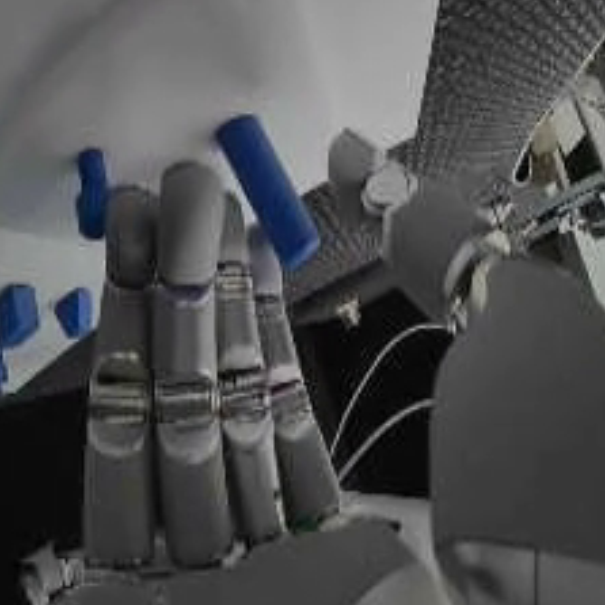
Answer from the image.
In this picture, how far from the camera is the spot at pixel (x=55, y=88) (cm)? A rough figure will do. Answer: Maybe 8 cm.
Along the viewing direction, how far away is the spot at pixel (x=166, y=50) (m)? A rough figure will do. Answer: 0.09 m from the camera.
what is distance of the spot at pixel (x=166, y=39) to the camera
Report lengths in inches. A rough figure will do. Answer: It's 3 in away.
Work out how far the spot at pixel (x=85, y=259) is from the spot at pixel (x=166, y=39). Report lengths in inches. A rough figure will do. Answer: roughly 4 in
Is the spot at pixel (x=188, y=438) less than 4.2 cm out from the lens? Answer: No.
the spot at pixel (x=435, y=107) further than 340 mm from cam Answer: No.
